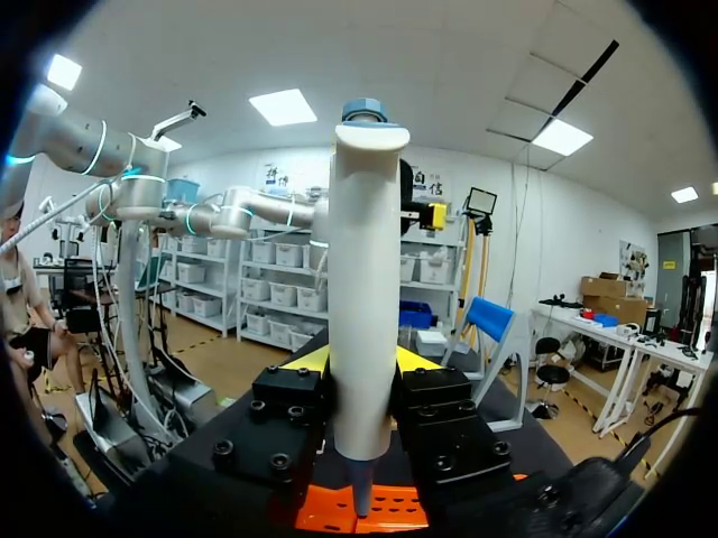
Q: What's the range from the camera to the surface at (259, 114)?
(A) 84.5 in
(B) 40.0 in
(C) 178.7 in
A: A
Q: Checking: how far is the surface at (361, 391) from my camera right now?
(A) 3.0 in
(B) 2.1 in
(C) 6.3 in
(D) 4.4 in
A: A
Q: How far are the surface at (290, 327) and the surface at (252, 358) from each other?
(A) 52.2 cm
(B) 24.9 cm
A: A
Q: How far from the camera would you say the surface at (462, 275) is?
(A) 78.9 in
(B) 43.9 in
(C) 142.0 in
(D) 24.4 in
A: A
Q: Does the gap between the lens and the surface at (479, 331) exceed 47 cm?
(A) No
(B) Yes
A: B
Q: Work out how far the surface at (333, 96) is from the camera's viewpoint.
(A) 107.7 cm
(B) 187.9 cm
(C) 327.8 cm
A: B
